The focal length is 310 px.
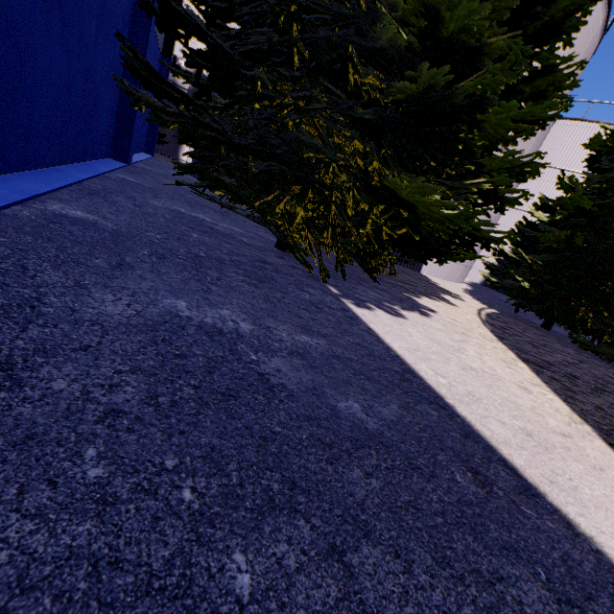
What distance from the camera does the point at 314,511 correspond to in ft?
4.37

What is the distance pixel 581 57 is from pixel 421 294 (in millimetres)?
13787

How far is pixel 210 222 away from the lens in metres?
6.46

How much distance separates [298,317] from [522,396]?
2868 mm

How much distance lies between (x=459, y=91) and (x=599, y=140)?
10772mm

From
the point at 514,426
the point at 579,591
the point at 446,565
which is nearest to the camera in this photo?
the point at 446,565

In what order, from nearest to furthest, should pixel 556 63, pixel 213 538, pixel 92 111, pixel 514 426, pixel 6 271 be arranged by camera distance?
1. pixel 213 538
2. pixel 6 271
3. pixel 514 426
4. pixel 556 63
5. pixel 92 111

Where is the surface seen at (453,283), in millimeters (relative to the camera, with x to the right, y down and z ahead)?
(7245, -1164, 15203)

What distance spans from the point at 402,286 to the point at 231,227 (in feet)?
15.1

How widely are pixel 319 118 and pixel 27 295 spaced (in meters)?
4.47

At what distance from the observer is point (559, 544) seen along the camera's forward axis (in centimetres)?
170

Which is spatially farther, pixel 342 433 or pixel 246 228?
pixel 246 228

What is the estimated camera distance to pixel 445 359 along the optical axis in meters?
3.91

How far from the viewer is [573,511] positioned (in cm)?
201

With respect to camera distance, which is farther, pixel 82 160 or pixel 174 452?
pixel 82 160

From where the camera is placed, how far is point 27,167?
14.8ft

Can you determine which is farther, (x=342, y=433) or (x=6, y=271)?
(x=6, y=271)

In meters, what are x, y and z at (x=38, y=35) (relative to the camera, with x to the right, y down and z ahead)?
(-3.53, -3.58, 4.04)

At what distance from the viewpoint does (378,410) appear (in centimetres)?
225

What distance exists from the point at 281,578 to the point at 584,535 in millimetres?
1959

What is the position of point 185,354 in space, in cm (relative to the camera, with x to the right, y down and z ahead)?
(-79, 31, 201)

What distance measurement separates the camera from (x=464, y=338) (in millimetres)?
5371

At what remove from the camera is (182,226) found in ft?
17.0
